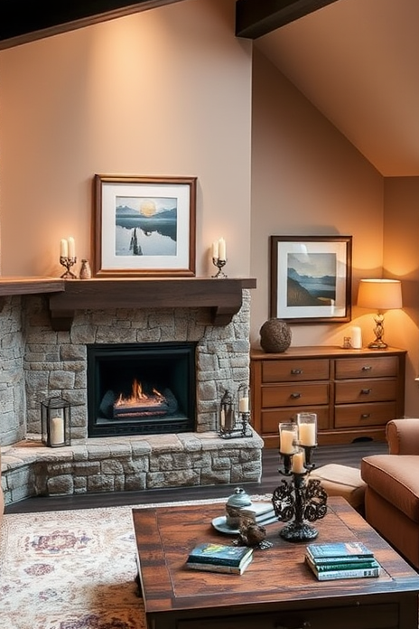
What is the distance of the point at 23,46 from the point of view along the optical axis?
605 centimetres

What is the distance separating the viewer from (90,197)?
6.24m

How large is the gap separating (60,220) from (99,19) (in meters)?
2.23

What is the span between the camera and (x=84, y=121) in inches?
243

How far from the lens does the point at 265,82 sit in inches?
291

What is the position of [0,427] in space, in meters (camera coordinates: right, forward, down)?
(-1.41, 6.12, 0.76)

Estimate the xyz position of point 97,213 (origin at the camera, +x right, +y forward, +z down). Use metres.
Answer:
(-0.78, 6.25, -0.71)

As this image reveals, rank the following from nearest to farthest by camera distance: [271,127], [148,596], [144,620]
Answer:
[148,596] → [144,620] → [271,127]

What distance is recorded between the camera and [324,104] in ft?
24.1

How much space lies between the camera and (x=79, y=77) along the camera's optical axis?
6.14m

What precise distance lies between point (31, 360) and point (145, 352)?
0.81 m

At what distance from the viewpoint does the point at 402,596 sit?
3.53 meters

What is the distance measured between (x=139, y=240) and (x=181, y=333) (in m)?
0.74

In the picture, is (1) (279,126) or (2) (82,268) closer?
(2) (82,268)

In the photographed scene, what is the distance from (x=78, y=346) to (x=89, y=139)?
145 centimetres

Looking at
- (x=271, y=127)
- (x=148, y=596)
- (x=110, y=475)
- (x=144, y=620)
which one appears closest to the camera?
(x=148, y=596)

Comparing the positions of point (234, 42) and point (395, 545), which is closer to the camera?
point (395, 545)

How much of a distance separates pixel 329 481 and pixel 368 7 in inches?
117

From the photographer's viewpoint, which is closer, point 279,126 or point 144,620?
point 144,620

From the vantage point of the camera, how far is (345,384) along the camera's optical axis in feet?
24.1

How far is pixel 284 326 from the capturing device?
7.23 metres

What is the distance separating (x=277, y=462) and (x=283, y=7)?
3.35 meters

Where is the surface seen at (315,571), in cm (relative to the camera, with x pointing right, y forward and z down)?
(43, 362, 104)
